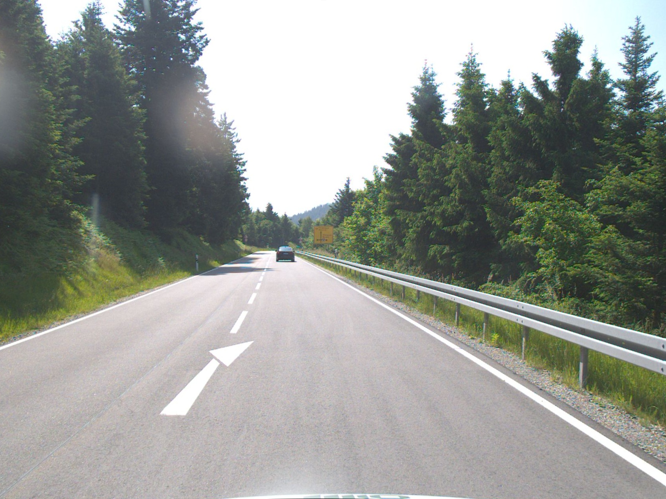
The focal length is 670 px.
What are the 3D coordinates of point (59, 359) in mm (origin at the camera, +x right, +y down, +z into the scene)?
(-3869, 1489, 9442)

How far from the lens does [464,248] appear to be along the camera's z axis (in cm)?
3627

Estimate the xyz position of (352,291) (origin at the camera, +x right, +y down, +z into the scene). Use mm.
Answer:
(675, 1402, 23645)

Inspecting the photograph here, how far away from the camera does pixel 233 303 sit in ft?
59.1

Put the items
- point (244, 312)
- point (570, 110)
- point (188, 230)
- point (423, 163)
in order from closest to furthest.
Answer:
point (244, 312)
point (570, 110)
point (423, 163)
point (188, 230)

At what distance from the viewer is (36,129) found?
66.8 ft

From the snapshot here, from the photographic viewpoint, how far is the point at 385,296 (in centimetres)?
2167

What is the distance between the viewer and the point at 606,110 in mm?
29762

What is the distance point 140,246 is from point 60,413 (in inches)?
1310

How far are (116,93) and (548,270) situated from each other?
2831 centimetres

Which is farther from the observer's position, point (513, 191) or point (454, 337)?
point (513, 191)

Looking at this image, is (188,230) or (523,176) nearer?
(523,176)

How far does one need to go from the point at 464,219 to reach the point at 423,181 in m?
5.30

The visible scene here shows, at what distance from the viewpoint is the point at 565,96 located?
3161cm

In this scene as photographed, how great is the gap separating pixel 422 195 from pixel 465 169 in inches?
188

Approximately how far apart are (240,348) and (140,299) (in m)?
10.8

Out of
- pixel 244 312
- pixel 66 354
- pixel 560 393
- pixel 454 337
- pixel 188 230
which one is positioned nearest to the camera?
pixel 560 393

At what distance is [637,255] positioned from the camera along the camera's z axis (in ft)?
64.3

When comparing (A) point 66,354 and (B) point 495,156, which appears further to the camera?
(B) point 495,156

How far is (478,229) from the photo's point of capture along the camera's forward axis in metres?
34.1

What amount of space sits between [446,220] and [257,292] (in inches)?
647

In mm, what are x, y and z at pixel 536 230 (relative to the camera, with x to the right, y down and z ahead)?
(8093, -743, 26927)

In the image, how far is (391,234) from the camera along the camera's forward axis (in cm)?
4645
